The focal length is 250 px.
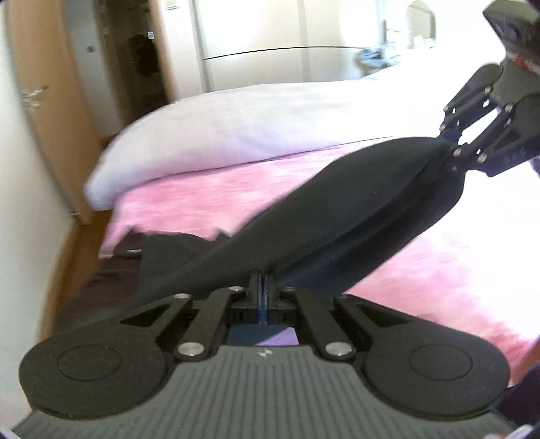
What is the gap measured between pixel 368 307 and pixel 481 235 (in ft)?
1.906

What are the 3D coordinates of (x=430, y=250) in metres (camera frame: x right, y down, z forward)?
(0.333, 0.068, 0.427)

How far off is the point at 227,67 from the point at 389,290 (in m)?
1.731

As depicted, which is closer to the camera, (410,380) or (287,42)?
(410,380)

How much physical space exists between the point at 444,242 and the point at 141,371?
1.853ft

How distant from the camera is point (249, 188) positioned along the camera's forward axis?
0.651 metres

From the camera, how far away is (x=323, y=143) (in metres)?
0.760

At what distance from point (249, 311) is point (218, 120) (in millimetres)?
707

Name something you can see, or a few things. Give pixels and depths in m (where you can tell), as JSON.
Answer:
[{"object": "white rolled duvet", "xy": [236, 125], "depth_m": 0.702}, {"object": "pink bedspread", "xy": [209, 199], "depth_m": 0.624}, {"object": "dark grey-green garment", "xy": [341, 216]}]

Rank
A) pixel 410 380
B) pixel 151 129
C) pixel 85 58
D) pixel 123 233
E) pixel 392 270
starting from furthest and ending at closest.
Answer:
pixel 85 58 → pixel 151 129 → pixel 123 233 → pixel 392 270 → pixel 410 380

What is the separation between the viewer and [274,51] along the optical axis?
5.161 feet

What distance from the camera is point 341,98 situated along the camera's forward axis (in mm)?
827

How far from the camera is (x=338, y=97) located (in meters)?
0.836

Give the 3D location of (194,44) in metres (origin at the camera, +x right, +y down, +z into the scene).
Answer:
(-0.473, -1.153, 1.355)

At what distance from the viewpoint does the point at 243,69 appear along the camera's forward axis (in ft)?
5.230

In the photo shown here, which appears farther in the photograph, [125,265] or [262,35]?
[262,35]

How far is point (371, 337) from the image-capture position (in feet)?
0.205

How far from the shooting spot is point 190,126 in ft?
2.263
